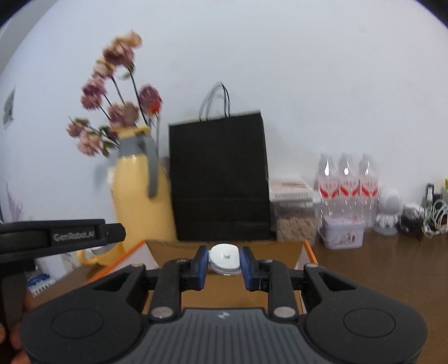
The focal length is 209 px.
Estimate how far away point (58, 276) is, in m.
1.083
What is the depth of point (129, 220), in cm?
42.0
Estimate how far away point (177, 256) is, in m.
0.410
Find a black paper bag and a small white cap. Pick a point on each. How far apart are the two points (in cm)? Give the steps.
Black paper bag: at (218, 179), depth ≈ 50.8 cm
Small white cap: at (225, 258), depth ≈ 13.2 cm
Offset across the image ≈ 9.3 cm
Depth offset = 50.8 - 13.2 = 37.6 cm
Straight-line distance = √(offset across the image² + depth offset²) = √(9.3² + 37.6²) = 38.7 cm
